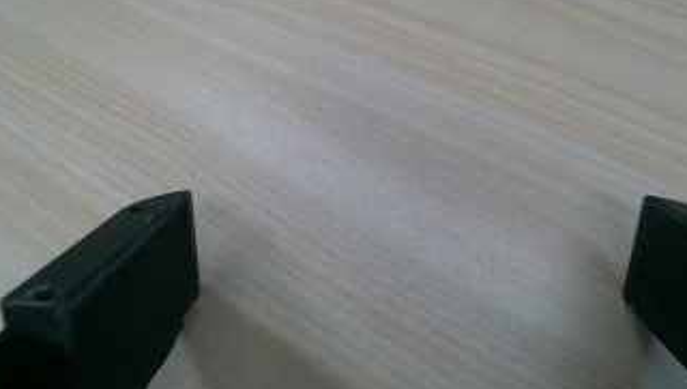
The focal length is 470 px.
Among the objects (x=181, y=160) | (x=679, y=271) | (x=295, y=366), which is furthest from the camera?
(x=181, y=160)

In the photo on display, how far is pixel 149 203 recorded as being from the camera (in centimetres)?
7.9

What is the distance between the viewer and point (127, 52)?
13.3 cm

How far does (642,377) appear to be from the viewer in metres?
0.09

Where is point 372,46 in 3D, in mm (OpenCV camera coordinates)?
(8, -42, 131)

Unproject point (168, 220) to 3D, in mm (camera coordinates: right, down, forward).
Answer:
(-27, 4, 75)

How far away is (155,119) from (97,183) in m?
0.02

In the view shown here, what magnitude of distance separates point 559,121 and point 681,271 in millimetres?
57

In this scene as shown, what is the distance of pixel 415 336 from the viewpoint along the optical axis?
3.85 inches

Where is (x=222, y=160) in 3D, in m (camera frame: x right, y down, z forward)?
(-0.030, -0.009, 0.117)

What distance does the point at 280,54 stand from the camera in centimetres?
13.1

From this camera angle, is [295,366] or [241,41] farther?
[241,41]

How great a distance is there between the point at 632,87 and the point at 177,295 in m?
0.12

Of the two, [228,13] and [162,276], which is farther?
[228,13]

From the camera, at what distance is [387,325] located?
99 mm

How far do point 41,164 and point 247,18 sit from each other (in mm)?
67

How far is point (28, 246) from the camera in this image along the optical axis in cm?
11.0

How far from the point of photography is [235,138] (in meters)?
0.12

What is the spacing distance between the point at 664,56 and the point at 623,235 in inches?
2.28

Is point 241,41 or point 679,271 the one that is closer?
point 679,271

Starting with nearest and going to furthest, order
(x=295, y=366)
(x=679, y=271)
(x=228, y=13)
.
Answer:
1. (x=679, y=271)
2. (x=295, y=366)
3. (x=228, y=13)

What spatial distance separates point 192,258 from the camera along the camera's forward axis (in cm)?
8.5
